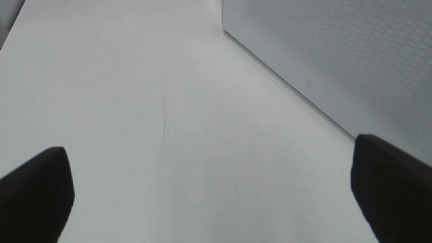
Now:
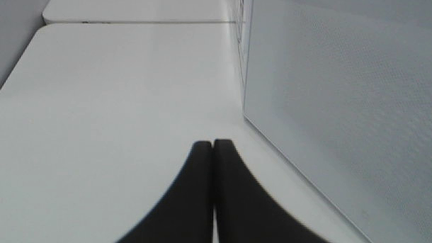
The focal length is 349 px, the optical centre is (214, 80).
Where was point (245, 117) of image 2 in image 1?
[224, 30]
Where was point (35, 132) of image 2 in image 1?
[53, 47]
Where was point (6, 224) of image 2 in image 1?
[42, 107]
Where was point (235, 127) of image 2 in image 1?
[216, 38]
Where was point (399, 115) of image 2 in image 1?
[325, 0]
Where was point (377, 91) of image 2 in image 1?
out of view
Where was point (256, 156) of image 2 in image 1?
[232, 57]
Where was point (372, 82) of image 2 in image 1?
out of view
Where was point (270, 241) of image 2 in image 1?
on the gripper
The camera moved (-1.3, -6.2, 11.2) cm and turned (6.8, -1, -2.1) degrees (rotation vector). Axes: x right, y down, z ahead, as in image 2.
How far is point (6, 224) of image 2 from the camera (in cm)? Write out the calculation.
In image 1: (42, 107)
Lens distortion: small
Without the rotation = (42, 107) rotated by (-6.8, 1, 2.1) degrees = (45, 143)
Shift in y = 143 − 224 = -81 px
Pixels from centre = 143 − 80 = 63 px
Depth = (focal length × move down − pixels from centre × move ahead) / shift = (349 × (-6.2) − 63 × 11.2) / (-81) = (-2163.8 − 705.6) / (-81) = -2869.4 / (-81) = 35.4 cm
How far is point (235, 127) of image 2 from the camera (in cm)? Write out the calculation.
In image 1: (216, 38)
Lens distortion: small
Without the rotation = (216, 38) rotated by (-6.8, 1, 2.1) degrees = (223, 80)
Shift in y = 80 − 127 = -47 px
Pixels from centre = 80 − 80 = 0 px
Depth = (focal length × move down − pixels from centre × move ahead) / shift = (349 × (-6.2) − 0 × 11.2) / (-47) = (-2163.8 − 0) / (-47) = -2163.8 / (-47) = 46.0 cm
